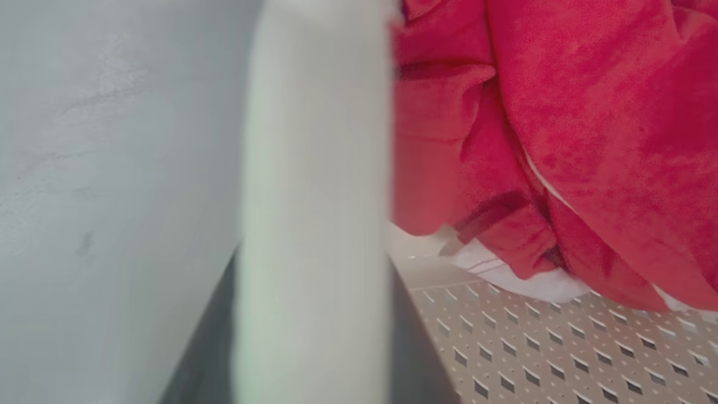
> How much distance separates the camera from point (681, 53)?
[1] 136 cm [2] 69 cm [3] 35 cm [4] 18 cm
[4] 18 cm
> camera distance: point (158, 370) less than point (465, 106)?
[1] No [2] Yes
[1] No
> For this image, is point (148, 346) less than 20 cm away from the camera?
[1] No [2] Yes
[1] No
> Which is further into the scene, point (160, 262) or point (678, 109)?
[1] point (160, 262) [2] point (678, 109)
[1] point (160, 262)
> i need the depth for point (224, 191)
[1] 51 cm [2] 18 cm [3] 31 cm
[3] 31 cm
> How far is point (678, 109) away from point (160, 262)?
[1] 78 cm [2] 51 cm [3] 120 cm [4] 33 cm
[4] 33 cm
